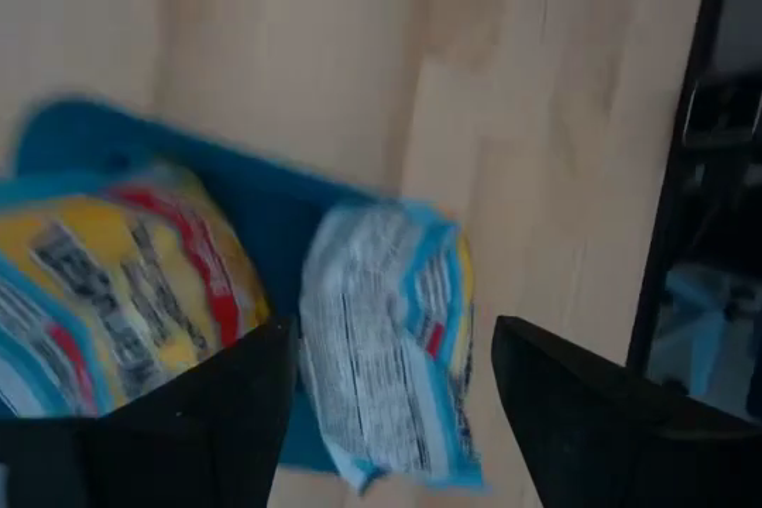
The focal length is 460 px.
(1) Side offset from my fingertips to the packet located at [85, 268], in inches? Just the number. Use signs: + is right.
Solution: -4.1
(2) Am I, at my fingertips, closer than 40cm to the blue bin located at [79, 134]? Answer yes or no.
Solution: yes
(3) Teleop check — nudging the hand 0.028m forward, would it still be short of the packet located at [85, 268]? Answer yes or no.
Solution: yes
